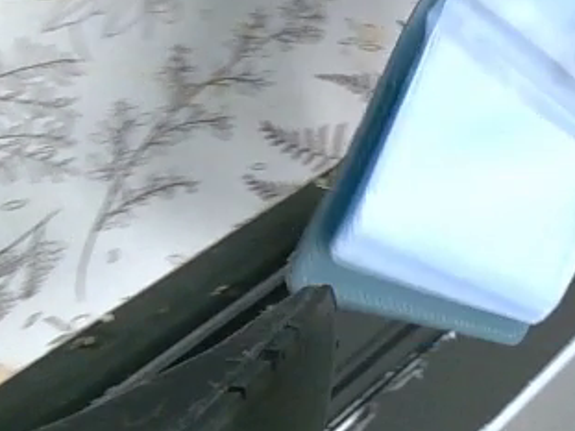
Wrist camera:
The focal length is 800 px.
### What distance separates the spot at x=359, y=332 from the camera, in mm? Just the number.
331

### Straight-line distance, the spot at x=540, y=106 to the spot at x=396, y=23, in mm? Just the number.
116

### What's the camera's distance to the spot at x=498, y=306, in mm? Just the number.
234

